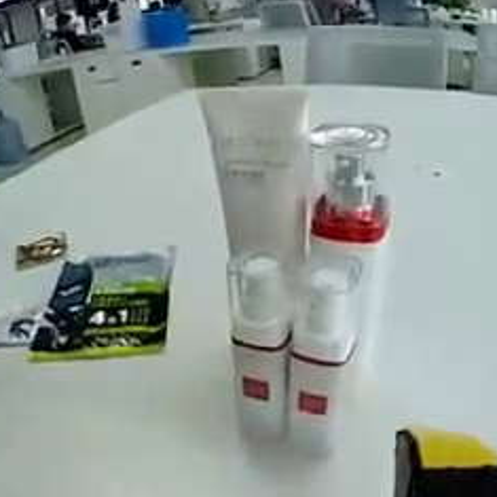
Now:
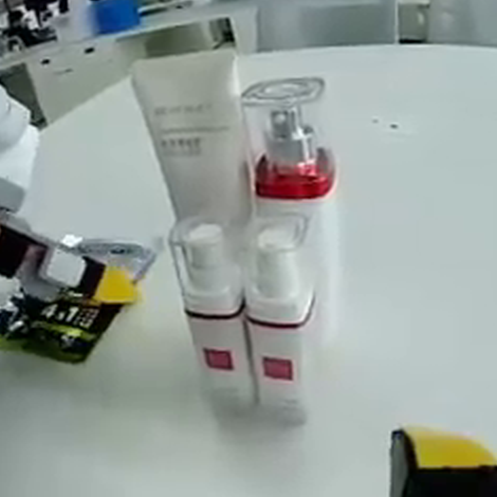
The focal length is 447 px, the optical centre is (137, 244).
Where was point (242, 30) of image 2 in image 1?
[290, 59]
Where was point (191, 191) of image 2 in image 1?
[249, 223]
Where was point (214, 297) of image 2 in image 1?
[262, 328]
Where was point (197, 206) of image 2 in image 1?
[254, 238]
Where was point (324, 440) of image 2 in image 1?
[345, 477]
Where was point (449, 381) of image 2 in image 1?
[468, 431]
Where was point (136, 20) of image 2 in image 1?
[185, 37]
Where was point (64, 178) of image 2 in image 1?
[106, 189]
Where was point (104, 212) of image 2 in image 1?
[142, 226]
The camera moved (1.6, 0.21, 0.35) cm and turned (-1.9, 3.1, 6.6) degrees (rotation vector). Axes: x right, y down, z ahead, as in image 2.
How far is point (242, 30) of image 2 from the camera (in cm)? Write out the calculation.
In image 1: (290, 59)
Lens distortion: too large to triangulate
Estimated depth ≈ 217.4 cm
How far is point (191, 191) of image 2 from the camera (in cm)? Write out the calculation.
In image 1: (249, 223)
Lens distortion: small
With the camera's turn undone = (249, 223) rotated by (1.9, -3.1, -6.6) degrees = (220, 197)
Shift in x = 220 − 191 = 29 px
Pixels from centre = 220 − 137 = 83 px
Depth = (focal length × move right − pixels from centre × move ahead) ÷ shift = (447 × 1.6 − 83 × 0.35) ÷ 29 = (715.2 − 29.05) ÷ 29 = 686.15 ÷ 29 = 23.7 cm
